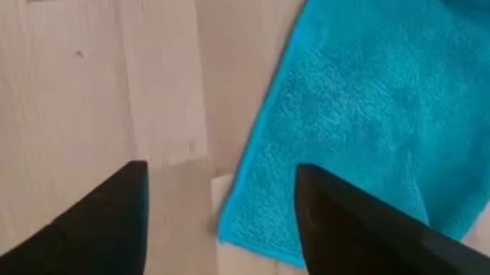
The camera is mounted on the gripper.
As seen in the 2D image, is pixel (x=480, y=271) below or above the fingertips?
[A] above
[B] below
[B]
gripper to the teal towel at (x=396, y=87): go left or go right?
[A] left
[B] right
[B]
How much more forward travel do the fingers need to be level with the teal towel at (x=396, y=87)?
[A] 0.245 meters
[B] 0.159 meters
[A]
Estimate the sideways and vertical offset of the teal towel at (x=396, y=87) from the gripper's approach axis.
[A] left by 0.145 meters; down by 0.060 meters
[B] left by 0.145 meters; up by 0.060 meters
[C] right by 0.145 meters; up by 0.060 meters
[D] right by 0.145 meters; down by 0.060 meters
[D]
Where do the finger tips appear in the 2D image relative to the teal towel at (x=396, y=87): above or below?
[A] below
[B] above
[A]
